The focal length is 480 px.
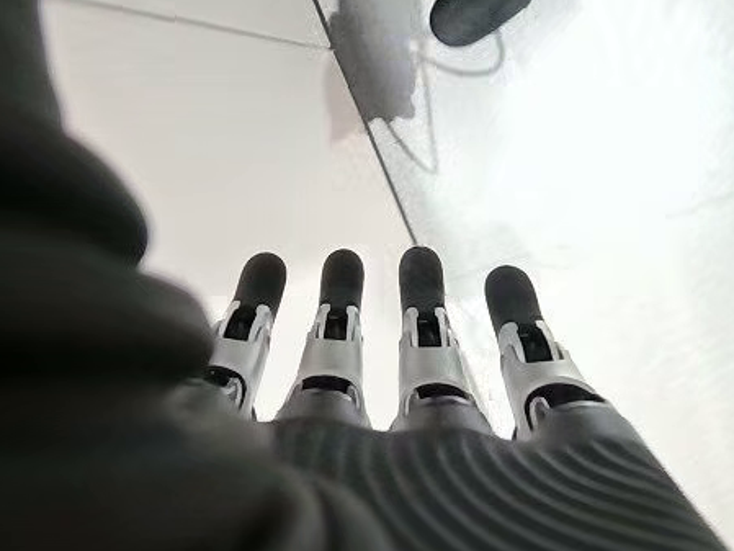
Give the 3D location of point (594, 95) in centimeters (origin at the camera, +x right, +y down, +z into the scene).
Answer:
(24.5, -19.5, 53.9)

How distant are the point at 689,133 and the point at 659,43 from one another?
0.322 feet

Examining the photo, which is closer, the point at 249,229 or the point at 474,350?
the point at 249,229

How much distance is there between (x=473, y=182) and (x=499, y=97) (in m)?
0.10

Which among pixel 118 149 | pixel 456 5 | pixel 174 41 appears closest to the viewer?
pixel 118 149

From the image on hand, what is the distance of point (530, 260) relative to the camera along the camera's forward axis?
60.9 centimetres

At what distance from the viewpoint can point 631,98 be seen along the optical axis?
53.2cm

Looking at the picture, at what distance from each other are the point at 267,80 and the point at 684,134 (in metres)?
0.45

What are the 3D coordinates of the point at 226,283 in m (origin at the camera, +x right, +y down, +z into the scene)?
(-0.070, 0.004, 0.237)

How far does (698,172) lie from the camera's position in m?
0.54

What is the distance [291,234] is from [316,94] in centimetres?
17.4

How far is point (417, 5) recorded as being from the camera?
548mm

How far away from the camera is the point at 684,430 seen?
2.045 ft

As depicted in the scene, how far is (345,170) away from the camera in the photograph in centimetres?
42.8

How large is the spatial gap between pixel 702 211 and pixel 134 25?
57.8cm

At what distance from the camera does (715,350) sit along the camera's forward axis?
590mm

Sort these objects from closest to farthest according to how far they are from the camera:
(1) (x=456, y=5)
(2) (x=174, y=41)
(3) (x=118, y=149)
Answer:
1. (3) (x=118, y=149)
2. (2) (x=174, y=41)
3. (1) (x=456, y=5)

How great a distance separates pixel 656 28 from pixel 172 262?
0.54 meters

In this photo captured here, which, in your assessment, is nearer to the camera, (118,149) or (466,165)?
(118,149)

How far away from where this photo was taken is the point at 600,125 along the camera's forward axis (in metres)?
0.55

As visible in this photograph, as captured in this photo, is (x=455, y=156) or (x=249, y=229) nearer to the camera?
(x=249, y=229)

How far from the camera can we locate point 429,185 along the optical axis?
0.61m

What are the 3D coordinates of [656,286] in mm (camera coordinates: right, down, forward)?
(336, 13, 586)
